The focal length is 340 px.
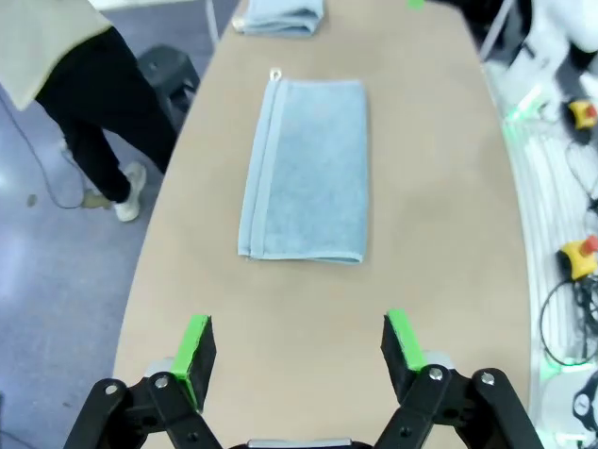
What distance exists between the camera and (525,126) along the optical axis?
0.768 metres

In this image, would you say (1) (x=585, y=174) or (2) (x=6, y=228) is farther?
(2) (x=6, y=228)

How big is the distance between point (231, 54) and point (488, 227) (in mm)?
591

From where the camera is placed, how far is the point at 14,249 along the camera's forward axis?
135.1 centimetres

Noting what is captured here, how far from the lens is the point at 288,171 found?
0.518 metres

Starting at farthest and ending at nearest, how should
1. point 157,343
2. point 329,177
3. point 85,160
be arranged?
point 85,160 → point 329,177 → point 157,343

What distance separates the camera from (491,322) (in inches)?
16.94

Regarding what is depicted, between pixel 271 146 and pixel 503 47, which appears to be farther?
pixel 503 47

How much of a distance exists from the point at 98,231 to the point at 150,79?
73.1cm

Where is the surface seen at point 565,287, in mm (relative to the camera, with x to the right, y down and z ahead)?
(592, 135, 585)

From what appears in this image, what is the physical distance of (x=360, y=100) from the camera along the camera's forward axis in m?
0.579

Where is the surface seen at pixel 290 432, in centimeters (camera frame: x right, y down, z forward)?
(-1.0, 25.7, 37.0)

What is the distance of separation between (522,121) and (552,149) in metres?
0.117

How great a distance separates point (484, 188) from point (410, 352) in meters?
0.511

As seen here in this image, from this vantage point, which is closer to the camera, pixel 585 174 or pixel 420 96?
pixel 420 96

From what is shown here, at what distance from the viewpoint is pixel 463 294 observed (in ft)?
1.468

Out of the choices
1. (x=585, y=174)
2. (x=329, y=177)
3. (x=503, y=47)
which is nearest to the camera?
(x=329, y=177)

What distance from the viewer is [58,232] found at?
140.0cm

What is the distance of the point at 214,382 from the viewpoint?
1.293ft

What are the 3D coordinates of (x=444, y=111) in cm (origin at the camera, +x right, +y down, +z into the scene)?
(27.7, -21.6, 58.8)

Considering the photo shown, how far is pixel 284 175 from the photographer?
0.514 m

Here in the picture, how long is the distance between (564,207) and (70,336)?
183.8 cm

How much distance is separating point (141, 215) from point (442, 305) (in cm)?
137.7
